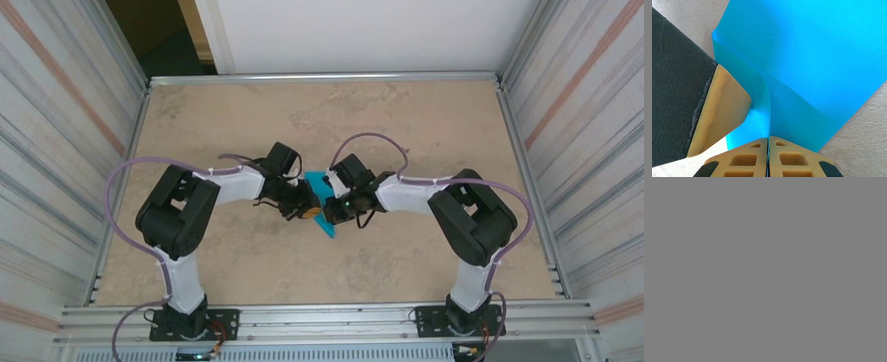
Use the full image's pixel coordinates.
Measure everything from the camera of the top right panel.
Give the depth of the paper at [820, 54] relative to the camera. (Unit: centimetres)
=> 7.8 cm
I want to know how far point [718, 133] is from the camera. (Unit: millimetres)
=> 63 mm
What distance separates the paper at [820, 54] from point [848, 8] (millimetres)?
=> 24 mm
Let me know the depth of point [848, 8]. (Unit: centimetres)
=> 7.1 cm
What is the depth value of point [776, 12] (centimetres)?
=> 8.6 cm
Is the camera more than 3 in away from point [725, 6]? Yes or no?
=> Yes
